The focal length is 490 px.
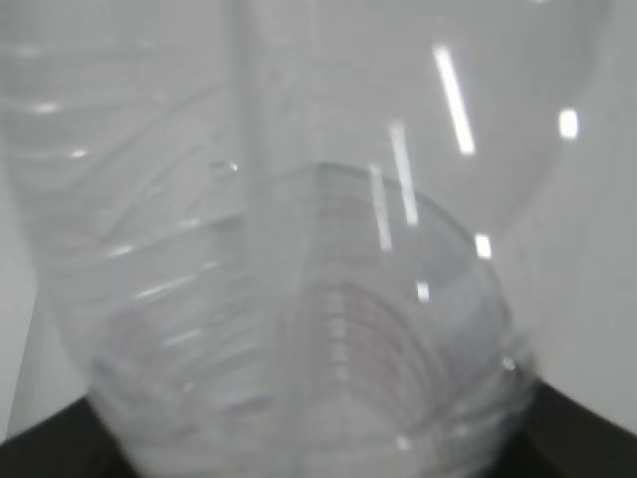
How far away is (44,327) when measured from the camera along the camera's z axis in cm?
40.7

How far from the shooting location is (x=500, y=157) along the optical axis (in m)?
0.36

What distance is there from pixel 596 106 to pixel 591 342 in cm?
17.4

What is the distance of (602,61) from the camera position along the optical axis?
1.230ft

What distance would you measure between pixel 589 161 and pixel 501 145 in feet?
0.20

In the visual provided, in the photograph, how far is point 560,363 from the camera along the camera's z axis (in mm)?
304

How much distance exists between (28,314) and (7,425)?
0.09 m

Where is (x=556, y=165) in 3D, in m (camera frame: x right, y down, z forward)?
(0.171, -0.040, 0.356)

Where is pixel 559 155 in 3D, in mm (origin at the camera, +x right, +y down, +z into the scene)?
(174, -47, 357)

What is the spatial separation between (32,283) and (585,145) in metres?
0.44

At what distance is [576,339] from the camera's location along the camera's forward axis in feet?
1.00

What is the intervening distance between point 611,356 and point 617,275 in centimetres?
5.1

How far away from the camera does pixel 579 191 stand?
341mm

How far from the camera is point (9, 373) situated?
1.229 ft

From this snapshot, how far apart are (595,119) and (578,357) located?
17.3 cm

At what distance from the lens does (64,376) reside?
0.39 m

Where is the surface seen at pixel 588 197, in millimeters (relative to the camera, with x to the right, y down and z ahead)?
(183, -16, 337)

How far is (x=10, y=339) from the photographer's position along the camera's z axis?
1.230 ft
